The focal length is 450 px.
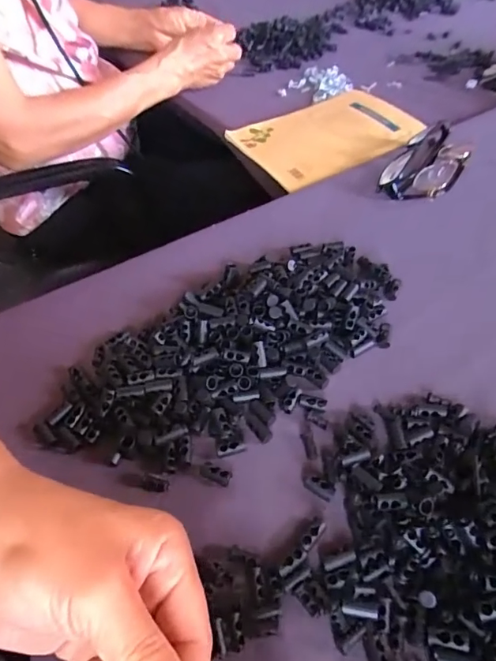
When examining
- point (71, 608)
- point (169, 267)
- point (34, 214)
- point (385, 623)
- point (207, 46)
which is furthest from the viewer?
point (34, 214)

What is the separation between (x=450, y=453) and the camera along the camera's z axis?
0.901ft

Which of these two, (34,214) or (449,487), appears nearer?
(449,487)

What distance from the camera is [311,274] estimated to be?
353 mm

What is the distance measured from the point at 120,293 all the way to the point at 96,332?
0.042 metres

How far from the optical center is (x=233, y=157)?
0.663 m

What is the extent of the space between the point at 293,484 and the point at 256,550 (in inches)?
1.71

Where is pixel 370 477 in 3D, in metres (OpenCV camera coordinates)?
(0.071, 0.086, 0.262)

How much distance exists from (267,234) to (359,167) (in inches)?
6.14

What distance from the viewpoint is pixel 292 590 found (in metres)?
0.233

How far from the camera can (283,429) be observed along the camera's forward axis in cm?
29.4

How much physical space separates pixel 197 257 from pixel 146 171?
34.4 centimetres

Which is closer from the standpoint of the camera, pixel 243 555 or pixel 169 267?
pixel 243 555

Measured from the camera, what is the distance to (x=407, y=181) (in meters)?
0.455

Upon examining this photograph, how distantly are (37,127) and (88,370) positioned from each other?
0.332m

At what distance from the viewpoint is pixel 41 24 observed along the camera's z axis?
1.773 feet

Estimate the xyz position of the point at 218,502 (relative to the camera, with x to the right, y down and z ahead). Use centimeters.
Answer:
(-1.8, 10.2, 26.7)

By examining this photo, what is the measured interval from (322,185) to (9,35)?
0.415 m

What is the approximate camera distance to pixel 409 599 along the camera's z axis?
0.230 meters

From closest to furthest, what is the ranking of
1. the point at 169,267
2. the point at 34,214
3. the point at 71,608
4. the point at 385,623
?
the point at 71,608, the point at 385,623, the point at 169,267, the point at 34,214

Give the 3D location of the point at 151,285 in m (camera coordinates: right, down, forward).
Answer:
(-0.081, -0.037, 0.377)

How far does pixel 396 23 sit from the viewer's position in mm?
826

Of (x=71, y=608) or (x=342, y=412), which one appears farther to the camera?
(x=342, y=412)
